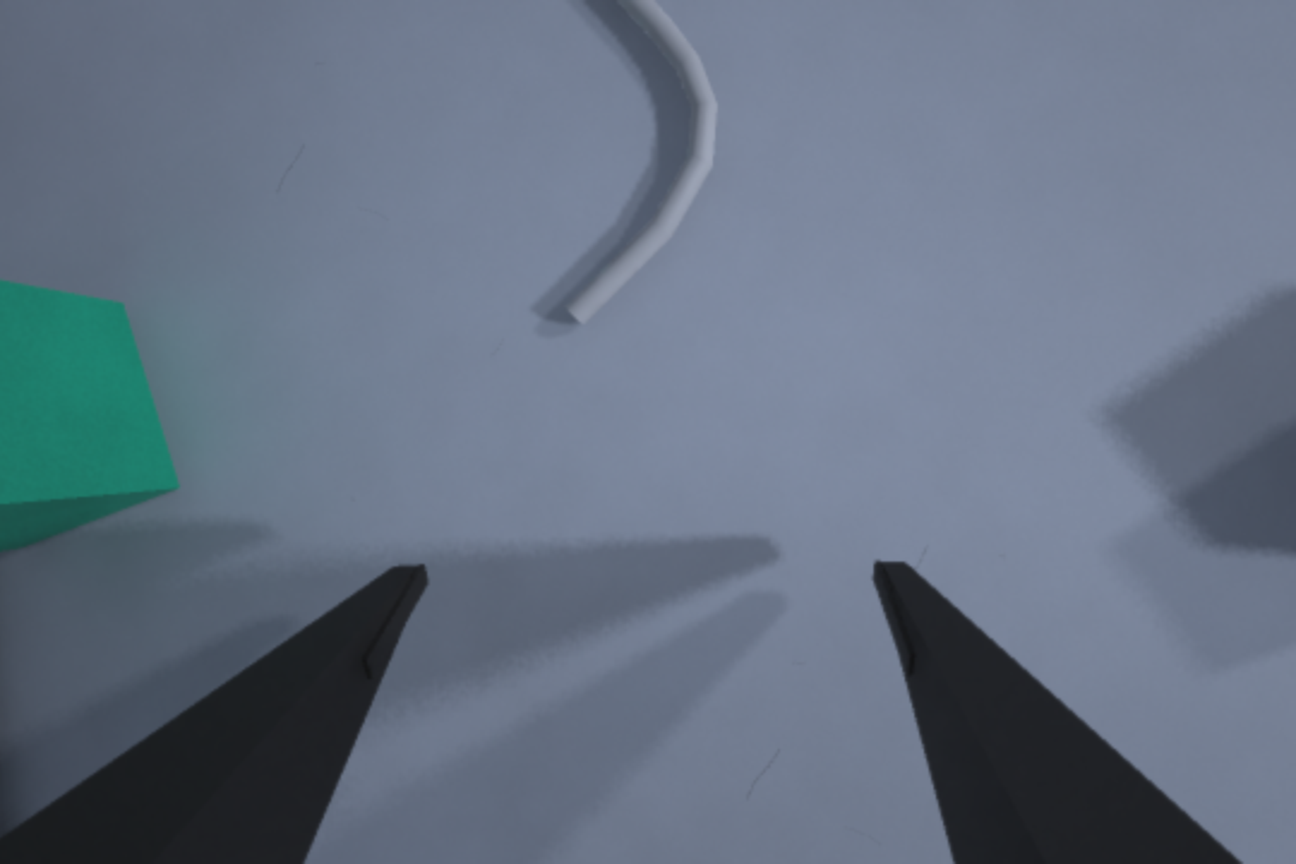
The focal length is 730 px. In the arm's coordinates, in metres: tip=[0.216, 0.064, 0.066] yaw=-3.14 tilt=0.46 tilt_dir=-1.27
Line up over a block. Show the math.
Block: at (39, 416)
Going straight down, the gripper lands at: (670, 553)
Gap right in the picture: about -0.110 m
Gap up in the picture: about 0.027 m
Picture right, in the arm's axes = (cos(yaw), sin(yaw)) = (cos(-3.14), sin(-3.14)) = (-1.000, -0.002)
Picture up, in the arm's axes = (-sin(yaw), cos(yaw)) = (0.002, -1.000)
Move = gap right * picture right + gap up * picture up = -0.110 * (-1.000, -0.002) + 0.027 * (0.002, -1.000) = (0.110, -0.027) m
Goal = tip + move = (0.216, 0.064) + (0.110, -0.027) = (0.326, 0.037) m
Length of the move = sqrt(0.110^2 + (-0.027)^2) = 0.113 m
Lined up already (within 0.02 m)? 0.113 >= 0.02, so no
